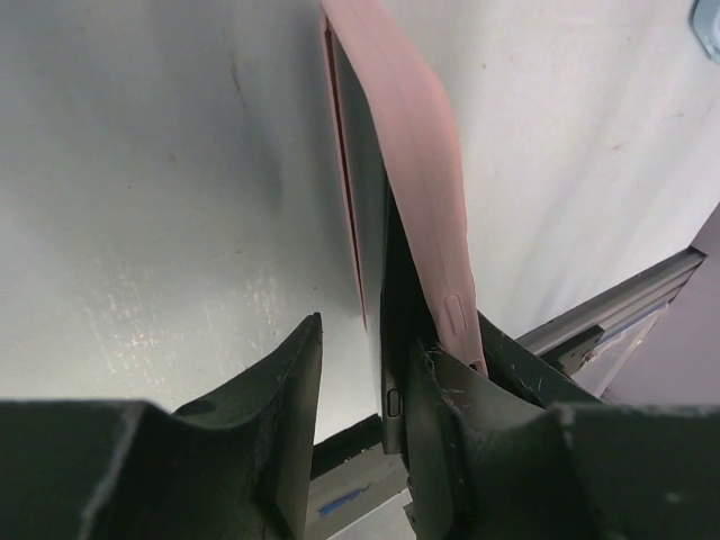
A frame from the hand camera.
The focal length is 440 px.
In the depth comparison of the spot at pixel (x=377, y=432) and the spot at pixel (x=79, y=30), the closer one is the spot at pixel (x=79, y=30).
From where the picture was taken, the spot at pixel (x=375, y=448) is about 31.7 centimeters away.
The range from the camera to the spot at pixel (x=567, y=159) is 23.3 centimeters.
